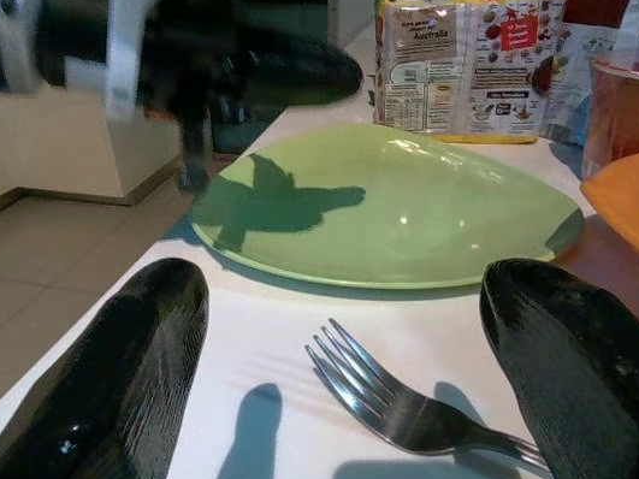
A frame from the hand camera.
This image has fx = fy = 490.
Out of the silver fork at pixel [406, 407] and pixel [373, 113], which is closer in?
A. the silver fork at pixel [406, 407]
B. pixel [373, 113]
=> A
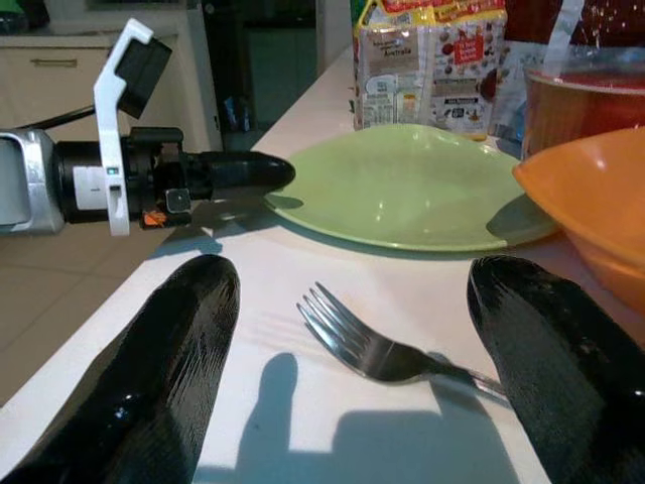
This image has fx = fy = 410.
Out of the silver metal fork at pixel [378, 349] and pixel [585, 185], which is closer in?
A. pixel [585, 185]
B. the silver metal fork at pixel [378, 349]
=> B
